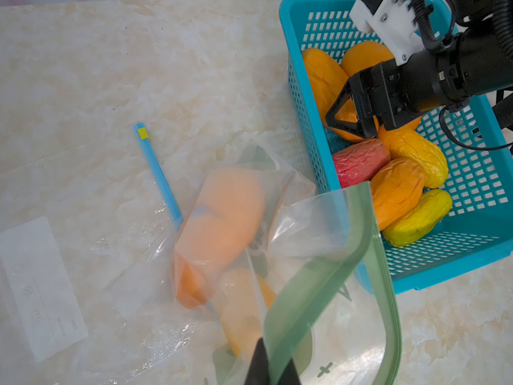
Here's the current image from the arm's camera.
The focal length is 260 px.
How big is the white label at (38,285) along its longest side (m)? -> 0.136 m
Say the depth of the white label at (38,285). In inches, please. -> 11.1 in
